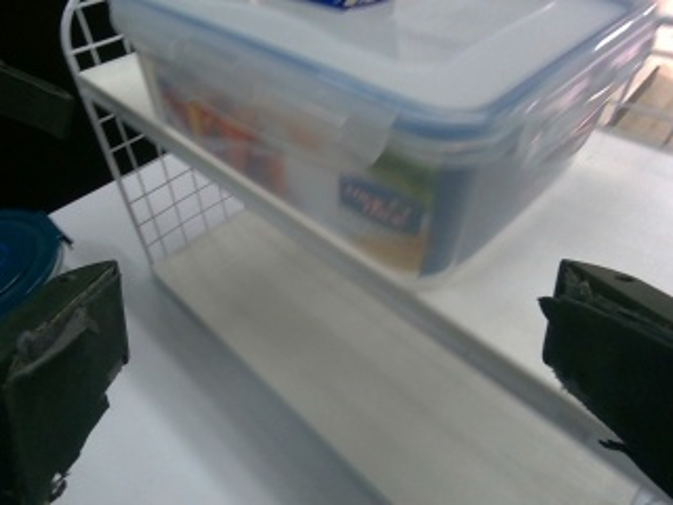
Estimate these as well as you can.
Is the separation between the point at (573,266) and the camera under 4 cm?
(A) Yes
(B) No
B
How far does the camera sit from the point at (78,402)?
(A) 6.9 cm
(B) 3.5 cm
A
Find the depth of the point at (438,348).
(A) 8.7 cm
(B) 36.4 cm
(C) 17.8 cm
B
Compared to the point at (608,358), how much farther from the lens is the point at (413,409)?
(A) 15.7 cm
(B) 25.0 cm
B
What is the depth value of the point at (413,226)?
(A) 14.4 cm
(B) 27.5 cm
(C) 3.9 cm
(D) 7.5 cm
A
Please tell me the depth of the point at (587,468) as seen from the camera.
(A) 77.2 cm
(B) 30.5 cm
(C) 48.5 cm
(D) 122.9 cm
B
